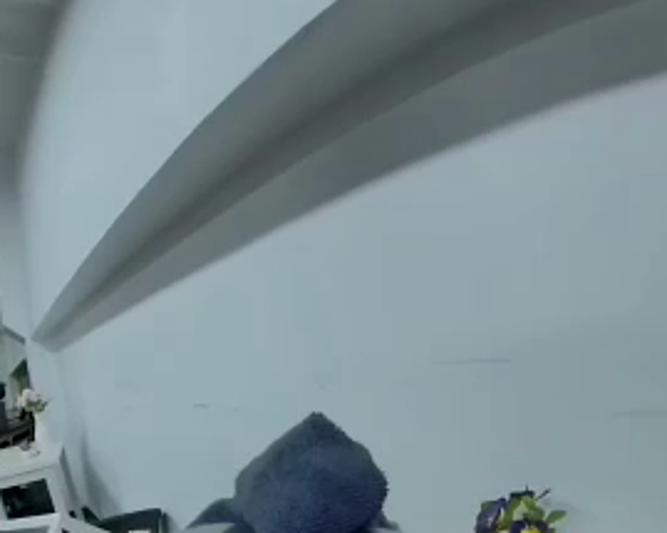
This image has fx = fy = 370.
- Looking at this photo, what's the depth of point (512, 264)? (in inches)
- approx. 16.8 inches
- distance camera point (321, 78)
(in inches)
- approx. 20.9 inches
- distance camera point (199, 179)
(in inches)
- approx. 29.4 inches
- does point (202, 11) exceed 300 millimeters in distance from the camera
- yes
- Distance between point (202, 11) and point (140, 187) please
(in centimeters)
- approx. 35.6 centimeters
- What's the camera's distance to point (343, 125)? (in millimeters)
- approx. 585 millimeters
